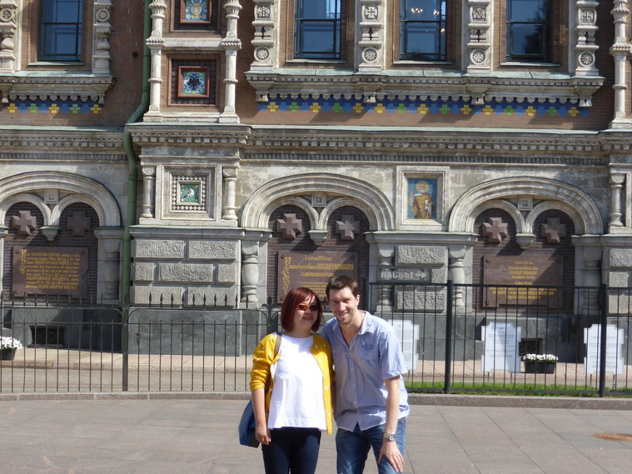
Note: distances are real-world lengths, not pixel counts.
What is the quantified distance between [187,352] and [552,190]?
8.40 metres

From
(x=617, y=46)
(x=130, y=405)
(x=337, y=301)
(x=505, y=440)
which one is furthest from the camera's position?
(x=617, y=46)

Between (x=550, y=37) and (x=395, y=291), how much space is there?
6.82 m

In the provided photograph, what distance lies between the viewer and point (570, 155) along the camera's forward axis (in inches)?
742

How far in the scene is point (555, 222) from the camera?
19.0 metres

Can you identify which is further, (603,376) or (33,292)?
(33,292)

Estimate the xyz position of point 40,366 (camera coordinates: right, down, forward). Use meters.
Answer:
(-4.94, 2.31, 15.66)

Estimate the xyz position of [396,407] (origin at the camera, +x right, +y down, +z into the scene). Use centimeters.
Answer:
(47, 99, 511)

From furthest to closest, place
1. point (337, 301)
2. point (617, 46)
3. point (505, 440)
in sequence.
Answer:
point (617, 46) > point (505, 440) > point (337, 301)

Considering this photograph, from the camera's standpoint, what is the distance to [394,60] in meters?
19.3

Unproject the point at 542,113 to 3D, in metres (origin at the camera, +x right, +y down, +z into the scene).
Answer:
(4.82, -2.62, 18.97)

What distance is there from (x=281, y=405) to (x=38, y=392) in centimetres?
777

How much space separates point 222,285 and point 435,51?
690 centimetres

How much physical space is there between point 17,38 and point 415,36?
873 cm

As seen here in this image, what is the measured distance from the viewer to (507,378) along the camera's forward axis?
551 inches

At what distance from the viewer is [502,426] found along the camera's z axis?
10.7 meters

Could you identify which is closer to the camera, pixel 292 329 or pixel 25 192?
pixel 292 329

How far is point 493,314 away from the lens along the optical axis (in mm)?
18576

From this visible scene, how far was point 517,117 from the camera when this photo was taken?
19000 millimetres

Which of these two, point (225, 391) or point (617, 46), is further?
point (617, 46)

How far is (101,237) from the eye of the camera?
750 inches

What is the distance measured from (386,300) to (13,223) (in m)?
8.32

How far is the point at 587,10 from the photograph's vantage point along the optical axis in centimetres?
1888
